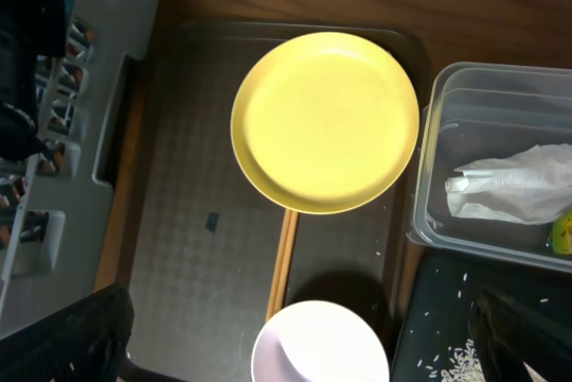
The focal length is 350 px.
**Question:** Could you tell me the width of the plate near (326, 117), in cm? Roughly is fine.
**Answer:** 19 cm

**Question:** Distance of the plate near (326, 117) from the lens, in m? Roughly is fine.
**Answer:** 0.36 m

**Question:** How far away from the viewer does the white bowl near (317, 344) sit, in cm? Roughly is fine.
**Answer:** 34 cm

